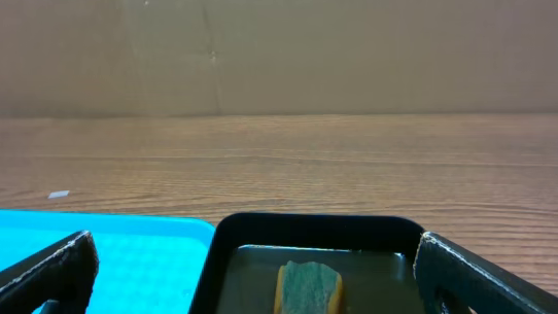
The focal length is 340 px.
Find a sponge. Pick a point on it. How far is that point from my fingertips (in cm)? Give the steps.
Where the fingertips would meet: at (253, 250), depth ~ 9.5 cm
Sponge: at (309, 286), depth ~ 25.9 cm
Forward = object depth - fingertip depth = 25.9 - 9.5 = 16.4 cm
Right of the fingertips ~ 4.3 cm
Down from the fingertips ~ 8.9 cm
Straight-line distance = sqrt(forward**2 + right**2 + down**2) = sqrt(16.4**2 + 4.3**2 + 8.9**2) = 19.1 cm
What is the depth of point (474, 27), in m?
0.525
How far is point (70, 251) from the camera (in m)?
0.083
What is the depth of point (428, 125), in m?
0.556
